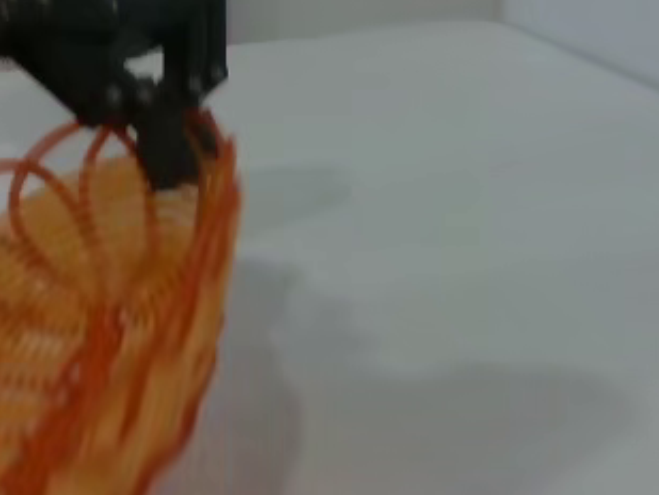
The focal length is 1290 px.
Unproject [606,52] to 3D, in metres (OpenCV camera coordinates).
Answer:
(0.163, -0.115, 0.775)

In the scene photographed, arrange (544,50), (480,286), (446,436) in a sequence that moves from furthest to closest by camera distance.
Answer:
(544,50) → (480,286) → (446,436)

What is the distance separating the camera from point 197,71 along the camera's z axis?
1.187 ft

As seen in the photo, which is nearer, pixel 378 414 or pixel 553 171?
pixel 378 414

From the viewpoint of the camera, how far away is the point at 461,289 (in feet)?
1.617

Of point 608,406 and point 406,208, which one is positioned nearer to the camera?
point 608,406

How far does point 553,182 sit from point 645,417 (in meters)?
0.204

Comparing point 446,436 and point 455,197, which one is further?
point 455,197

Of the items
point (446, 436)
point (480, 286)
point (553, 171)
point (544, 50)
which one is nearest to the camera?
point (446, 436)

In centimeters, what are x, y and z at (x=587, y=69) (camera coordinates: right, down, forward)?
(15.0, -10.4, 76.6)

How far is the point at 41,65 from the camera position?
1.134 feet

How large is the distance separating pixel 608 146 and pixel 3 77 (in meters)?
0.352

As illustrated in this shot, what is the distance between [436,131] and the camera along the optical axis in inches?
26.07

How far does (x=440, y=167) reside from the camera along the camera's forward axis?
2.020 feet

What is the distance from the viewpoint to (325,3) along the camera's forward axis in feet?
4.242

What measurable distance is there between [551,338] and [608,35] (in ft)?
1.181

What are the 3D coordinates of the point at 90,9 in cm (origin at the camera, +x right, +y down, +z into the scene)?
(-6.3, -6.2, 33.4)

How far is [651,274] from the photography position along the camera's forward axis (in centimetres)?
50.7

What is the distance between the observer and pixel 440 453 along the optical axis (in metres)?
0.391

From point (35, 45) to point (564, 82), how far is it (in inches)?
17.89

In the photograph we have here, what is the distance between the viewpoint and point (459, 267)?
1.676 ft

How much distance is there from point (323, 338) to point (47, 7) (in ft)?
0.559

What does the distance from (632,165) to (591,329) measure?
177 mm
